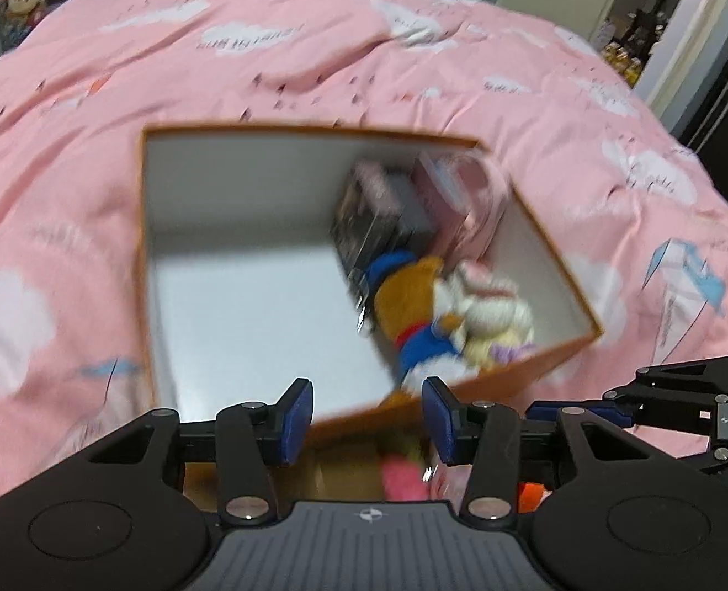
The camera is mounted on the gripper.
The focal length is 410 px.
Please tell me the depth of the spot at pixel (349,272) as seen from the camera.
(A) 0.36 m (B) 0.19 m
A
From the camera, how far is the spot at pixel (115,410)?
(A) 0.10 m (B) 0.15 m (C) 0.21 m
C
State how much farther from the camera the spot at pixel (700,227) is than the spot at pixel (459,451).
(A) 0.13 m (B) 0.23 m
B
